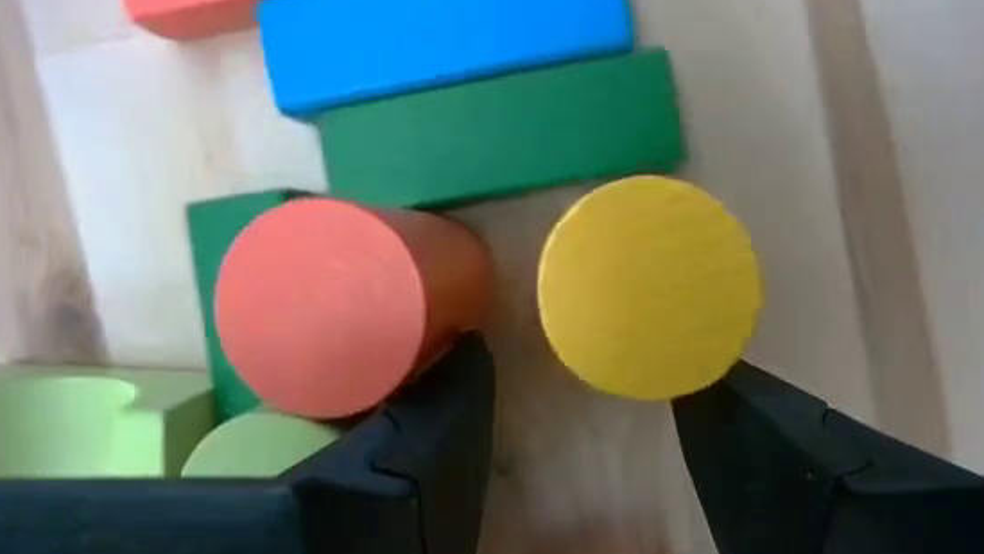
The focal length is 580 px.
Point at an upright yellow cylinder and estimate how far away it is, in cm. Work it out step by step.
Pixel: (649, 287)
Endpoints: (536, 288), (762, 288)
Size in the image = 762 - 536 = 226 px
Physical size ≈ 2.8 cm
Distance = focal length · physical size / size in the image = 580 · 2.8 / 226 = 7.2 cm
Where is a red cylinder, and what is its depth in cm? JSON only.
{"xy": [330, 305], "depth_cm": 7.7}
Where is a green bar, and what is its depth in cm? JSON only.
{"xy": [506, 126], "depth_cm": 12.1}
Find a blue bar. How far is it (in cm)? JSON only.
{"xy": [441, 17], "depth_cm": 11.9}
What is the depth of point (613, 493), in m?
0.14
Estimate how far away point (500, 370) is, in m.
0.14
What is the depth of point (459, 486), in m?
0.07
